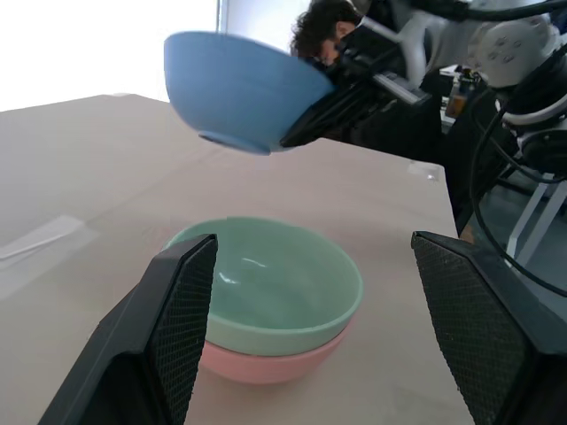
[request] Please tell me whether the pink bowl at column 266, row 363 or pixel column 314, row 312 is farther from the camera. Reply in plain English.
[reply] Given the pink bowl at column 266, row 363 and pixel column 314, row 312, the farther one from the lens is pixel column 314, row 312.
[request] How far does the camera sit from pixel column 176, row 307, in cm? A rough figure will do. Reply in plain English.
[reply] Pixel column 176, row 307 lies at roughly 7 cm from the camera.
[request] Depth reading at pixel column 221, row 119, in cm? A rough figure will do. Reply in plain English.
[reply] Pixel column 221, row 119 lies at roughly 24 cm from the camera.
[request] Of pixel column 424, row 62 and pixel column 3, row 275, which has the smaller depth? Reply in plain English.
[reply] Out of pixel column 424, row 62 and pixel column 3, row 275, closest to the camera is pixel column 424, row 62.
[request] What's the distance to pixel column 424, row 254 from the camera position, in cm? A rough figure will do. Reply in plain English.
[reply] The camera is separated from pixel column 424, row 254 by 10 cm.
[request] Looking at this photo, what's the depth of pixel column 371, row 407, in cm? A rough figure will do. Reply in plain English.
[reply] The camera's distance to pixel column 371, row 407 comes out to 23 cm.
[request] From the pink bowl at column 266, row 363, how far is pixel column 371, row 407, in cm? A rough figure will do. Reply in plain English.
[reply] Taking depth into account, the pink bowl at column 266, row 363 and pixel column 371, row 407 are 9 cm apart.
